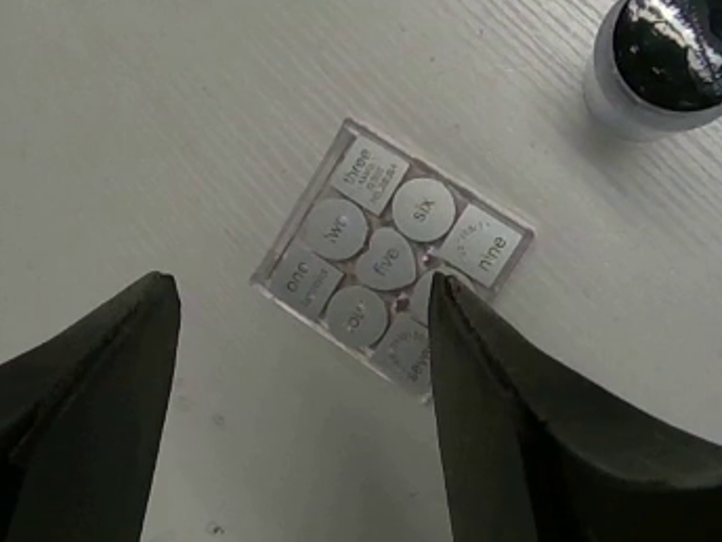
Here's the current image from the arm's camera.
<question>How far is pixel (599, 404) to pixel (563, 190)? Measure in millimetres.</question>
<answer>176 mm</answer>
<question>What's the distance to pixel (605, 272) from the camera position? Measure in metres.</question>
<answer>0.259 m</answer>
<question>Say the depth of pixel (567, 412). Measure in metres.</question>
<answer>0.088 m</answer>
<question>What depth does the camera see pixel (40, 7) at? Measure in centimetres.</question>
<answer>29.3 cm</answer>
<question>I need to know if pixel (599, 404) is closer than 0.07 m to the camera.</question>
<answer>nope</answer>
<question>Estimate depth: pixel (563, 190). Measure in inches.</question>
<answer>10.2 in</answer>
